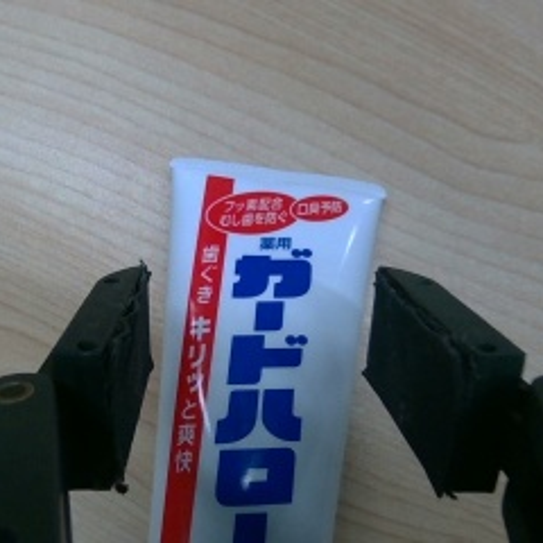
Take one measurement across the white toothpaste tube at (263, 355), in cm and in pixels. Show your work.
True size ≈ 4.9 cm
Opposite edges: (163, 349), (355, 361)
Apparent size = sqrt((355 - 163)^2 + (361 - 349)^2) = 192 px
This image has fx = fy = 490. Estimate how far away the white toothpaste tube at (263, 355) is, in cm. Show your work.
Depth = focal length * true size / apparent size = 490 * 4.9 / 192 = 12.5 cm
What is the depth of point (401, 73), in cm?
15.1
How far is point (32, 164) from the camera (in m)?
0.15
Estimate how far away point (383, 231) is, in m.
0.15
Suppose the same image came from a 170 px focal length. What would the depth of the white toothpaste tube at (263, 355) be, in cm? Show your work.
Depth = focal length * true size / apparent size = 170 * 4.9 / 192 = 4.3 cm
